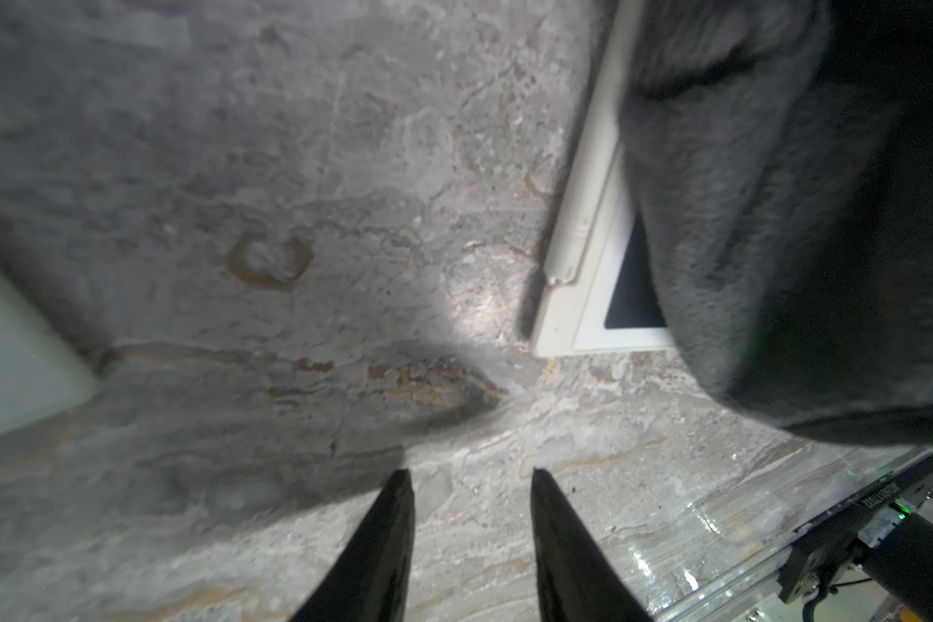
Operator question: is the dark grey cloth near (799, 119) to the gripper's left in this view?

No

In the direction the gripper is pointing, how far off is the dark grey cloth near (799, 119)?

8 mm

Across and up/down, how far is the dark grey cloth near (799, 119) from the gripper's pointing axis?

Right by 59 mm and up by 87 mm

